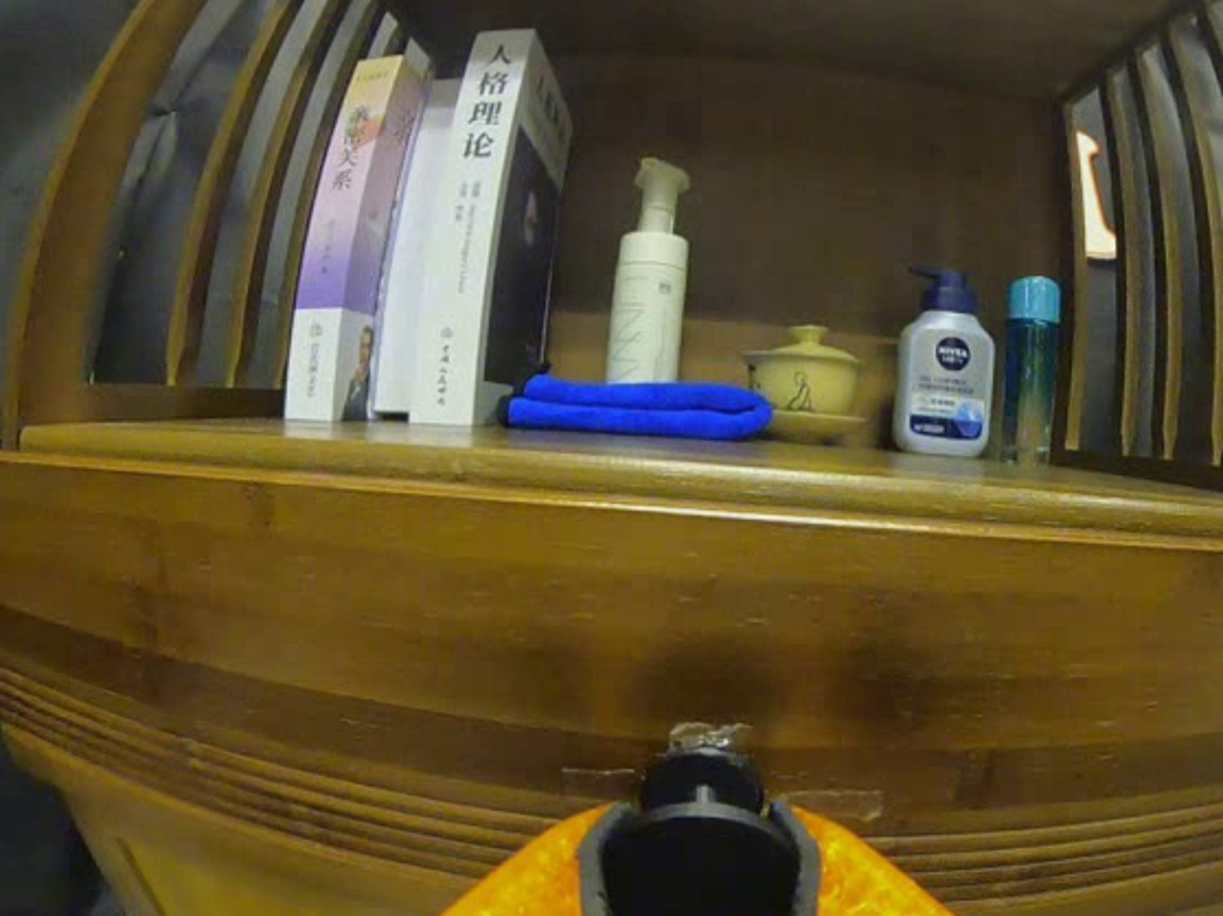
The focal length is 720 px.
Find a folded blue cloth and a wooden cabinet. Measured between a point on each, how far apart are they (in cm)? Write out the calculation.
Folded blue cloth: pixel (641, 408), depth ≈ 35.3 cm
Wooden cabinet: pixel (702, 634), depth ≈ 17.8 cm
Offset in the image plane ≈ 10.6 cm
Depth offset = 35.3 - 17.8 = 17.5 cm
Total distance = sqrt(offset in the image plane^2 + depth offset^2) = sqrt(10.6^2 + 17.5^2) = 20.5 cm
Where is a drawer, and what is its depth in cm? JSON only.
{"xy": [395, 746], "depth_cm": 18.0}
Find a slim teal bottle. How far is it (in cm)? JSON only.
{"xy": [1031, 364], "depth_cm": 42.5}
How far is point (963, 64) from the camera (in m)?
0.424
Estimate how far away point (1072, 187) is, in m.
0.455
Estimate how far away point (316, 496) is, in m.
0.163
